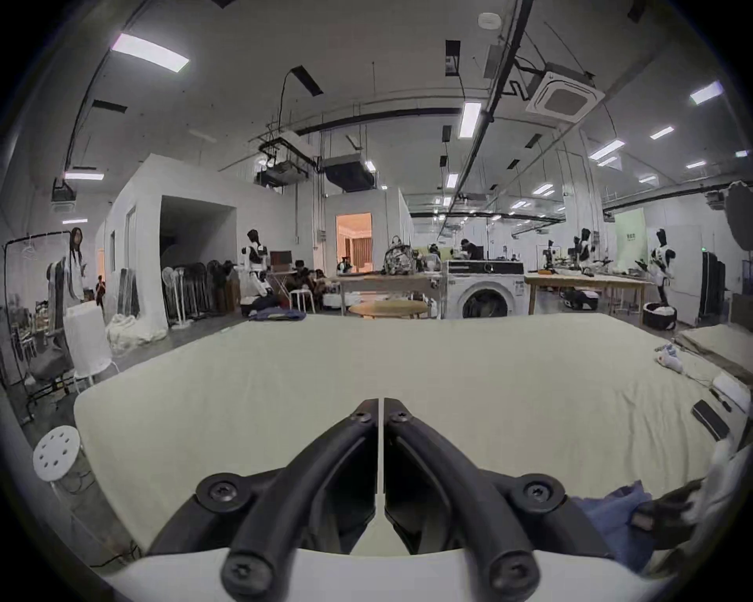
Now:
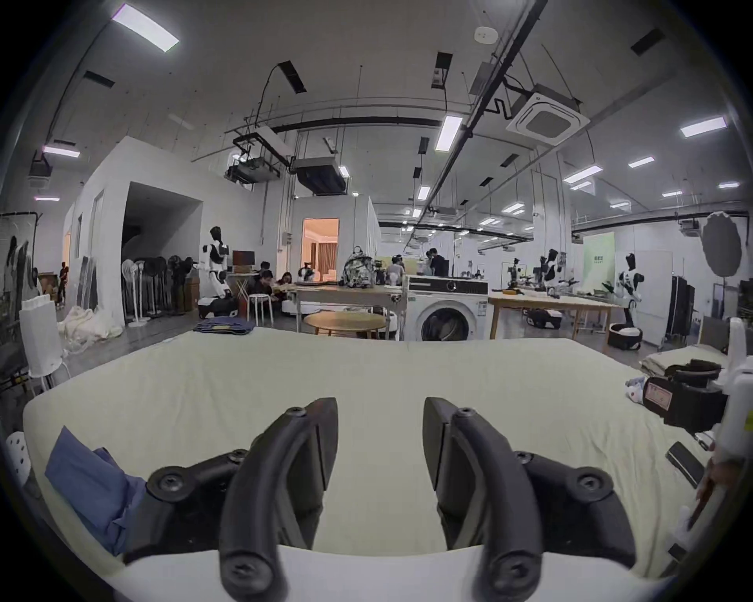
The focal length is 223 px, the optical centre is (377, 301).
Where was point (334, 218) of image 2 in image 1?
[366, 212]
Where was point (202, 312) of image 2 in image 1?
[245, 311]
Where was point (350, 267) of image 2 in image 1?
[390, 256]
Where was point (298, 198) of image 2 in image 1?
[329, 196]
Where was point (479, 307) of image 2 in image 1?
[516, 287]
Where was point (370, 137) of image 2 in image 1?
[392, 130]
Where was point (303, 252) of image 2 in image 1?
[338, 248]
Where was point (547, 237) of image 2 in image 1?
[579, 217]
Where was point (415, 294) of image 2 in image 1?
[455, 278]
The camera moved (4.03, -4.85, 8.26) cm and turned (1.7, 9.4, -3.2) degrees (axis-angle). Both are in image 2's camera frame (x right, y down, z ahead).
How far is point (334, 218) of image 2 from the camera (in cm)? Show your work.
Match in image 1: (366, 212)
Lens distortion: small
With the camera's turn undone = (366, 212) rotated by (-1.7, -9.4, 3.2) degrees = (334, 216)
Disparity in y = 216 - 218 = -2 px, too small to triangulate
Depth ≈ 617.8 cm
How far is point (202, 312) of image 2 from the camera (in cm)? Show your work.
Match in image 1: (245, 311)
Lens distortion: too large to triangulate
Depth ≈ 293.0 cm
